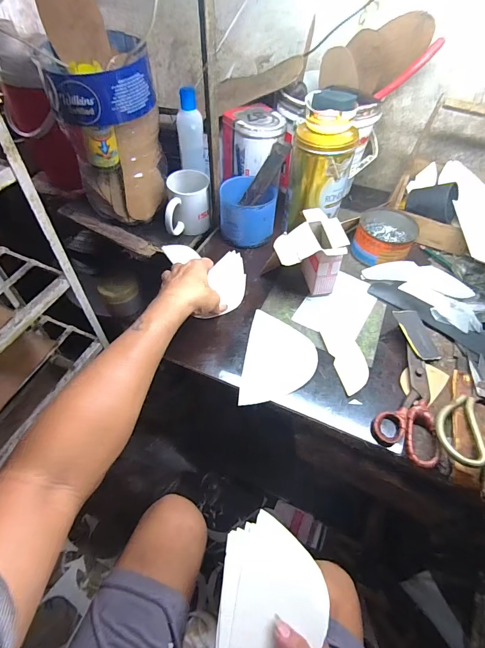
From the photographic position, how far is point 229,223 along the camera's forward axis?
23.90 inches

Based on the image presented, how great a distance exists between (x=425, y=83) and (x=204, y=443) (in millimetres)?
984

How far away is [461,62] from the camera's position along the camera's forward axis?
1.978 ft

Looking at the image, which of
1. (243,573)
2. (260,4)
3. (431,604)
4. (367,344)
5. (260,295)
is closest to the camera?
(243,573)

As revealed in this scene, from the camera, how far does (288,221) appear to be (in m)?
0.63

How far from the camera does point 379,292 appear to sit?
0.57 meters

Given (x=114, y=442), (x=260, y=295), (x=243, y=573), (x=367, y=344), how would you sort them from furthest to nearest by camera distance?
(x=260, y=295)
(x=367, y=344)
(x=243, y=573)
(x=114, y=442)

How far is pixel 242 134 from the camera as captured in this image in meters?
0.60

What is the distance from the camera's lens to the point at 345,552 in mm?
859

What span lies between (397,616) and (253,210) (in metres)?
0.95

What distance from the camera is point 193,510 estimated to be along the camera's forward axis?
501 mm

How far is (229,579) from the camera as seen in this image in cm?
39.7

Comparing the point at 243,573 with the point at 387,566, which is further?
the point at 387,566

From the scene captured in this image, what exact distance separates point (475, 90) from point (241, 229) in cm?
50.4

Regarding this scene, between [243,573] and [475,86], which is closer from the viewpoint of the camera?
[243,573]

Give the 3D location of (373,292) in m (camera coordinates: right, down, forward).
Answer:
(0.221, -0.052, 0.568)

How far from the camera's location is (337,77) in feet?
1.95

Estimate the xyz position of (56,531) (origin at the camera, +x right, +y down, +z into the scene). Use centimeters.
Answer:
(-14.0, 15.6, 25.5)

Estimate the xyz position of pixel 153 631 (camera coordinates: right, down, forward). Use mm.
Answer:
(-108, 371, 409)

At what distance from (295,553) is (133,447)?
703 millimetres

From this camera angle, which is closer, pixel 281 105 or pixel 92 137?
pixel 92 137

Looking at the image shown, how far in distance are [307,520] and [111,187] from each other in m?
0.90

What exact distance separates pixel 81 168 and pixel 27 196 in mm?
157
